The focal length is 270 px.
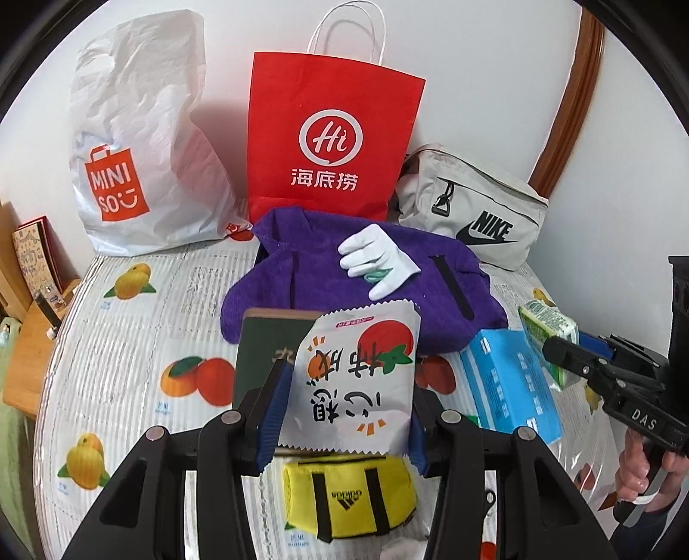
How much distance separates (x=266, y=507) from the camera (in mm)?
164

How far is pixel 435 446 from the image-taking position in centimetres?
6.8

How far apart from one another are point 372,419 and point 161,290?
1.025 ft

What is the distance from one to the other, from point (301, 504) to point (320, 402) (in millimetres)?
128

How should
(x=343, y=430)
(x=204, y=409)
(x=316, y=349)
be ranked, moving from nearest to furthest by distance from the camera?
1. (x=343, y=430)
2. (x=316, y=349)
3. (x=204, y=409)

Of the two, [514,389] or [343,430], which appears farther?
[514,389]

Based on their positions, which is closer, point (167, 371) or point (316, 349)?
point (316, 349)

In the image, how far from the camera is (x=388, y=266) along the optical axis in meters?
0.343

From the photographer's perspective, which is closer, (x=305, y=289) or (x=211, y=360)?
(x=211, y=360)

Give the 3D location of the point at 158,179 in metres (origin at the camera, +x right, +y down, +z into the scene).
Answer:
(-0.200, -0.132, 0.219)

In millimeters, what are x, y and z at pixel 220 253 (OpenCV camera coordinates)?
(-169, -65, 343)

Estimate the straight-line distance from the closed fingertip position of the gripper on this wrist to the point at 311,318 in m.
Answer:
0.102

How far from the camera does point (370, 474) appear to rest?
0.188 m

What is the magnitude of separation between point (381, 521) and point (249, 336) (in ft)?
0.622

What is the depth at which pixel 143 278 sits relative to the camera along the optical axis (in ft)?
0.935

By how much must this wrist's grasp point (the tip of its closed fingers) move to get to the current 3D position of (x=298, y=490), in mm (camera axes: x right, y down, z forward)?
(-32, 113, 34)

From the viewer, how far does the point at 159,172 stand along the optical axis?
0.700 feet

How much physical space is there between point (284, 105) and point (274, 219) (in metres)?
0.166

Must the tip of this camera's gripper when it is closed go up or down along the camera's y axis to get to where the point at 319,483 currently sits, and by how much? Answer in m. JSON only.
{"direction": "down", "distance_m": 0.114}

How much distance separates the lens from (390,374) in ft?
0.298

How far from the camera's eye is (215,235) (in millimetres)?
342

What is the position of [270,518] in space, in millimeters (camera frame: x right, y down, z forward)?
(-58, 182, 158)

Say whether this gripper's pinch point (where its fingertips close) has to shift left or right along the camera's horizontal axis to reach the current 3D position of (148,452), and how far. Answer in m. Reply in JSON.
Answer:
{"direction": "left", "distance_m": 0.057}

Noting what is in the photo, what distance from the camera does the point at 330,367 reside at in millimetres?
107

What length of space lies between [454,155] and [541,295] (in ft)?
1.149

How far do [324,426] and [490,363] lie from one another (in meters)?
0.230

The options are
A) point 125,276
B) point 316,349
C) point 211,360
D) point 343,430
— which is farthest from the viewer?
point 125,276
